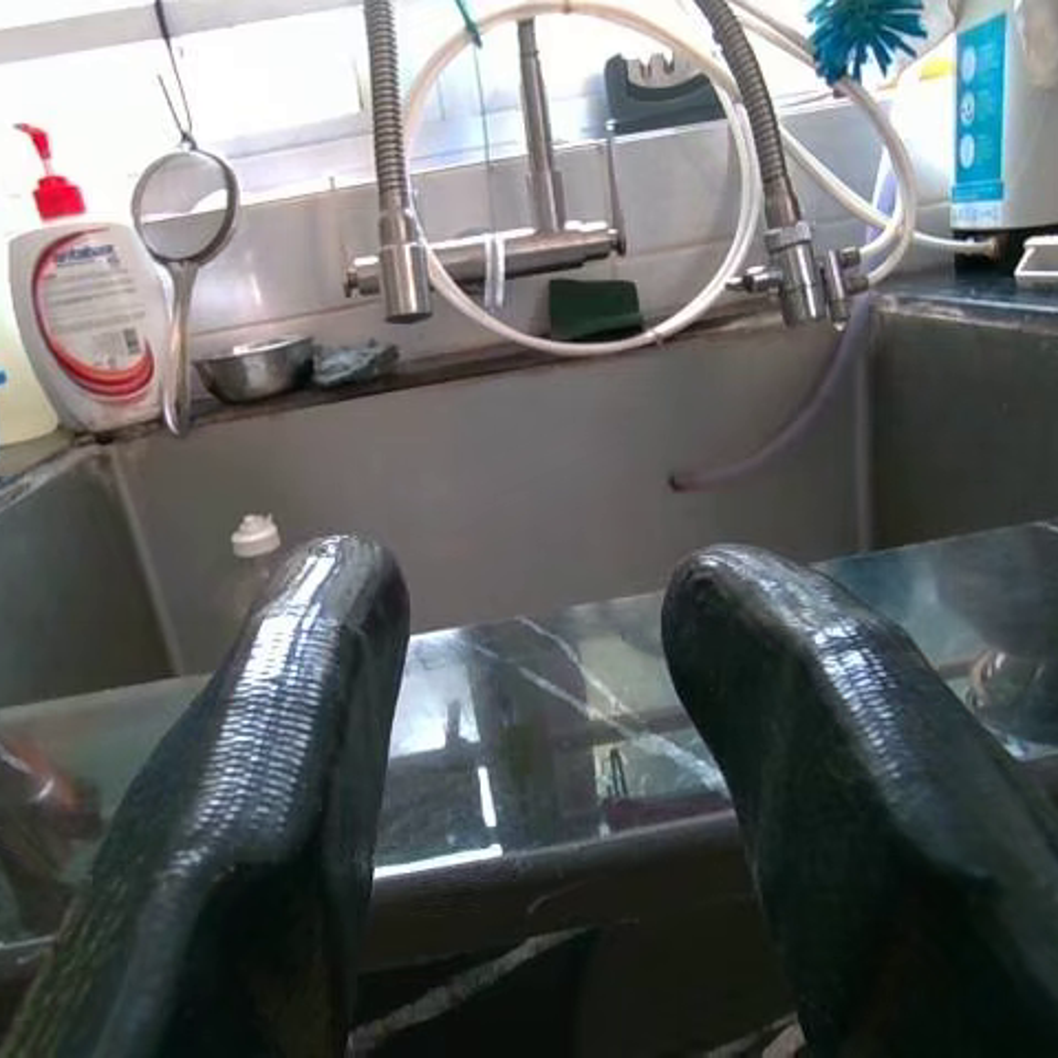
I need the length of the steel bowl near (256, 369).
7.2 centimetres
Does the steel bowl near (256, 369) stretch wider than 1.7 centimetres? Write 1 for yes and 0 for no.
1
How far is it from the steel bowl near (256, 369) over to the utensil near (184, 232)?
10.9 centimetres
